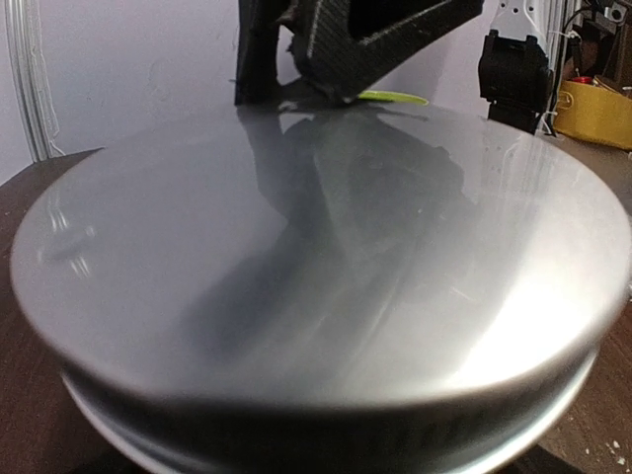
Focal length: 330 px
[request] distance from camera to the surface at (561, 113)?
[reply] ~0.537 m.
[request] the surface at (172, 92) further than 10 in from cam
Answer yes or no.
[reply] Yes.
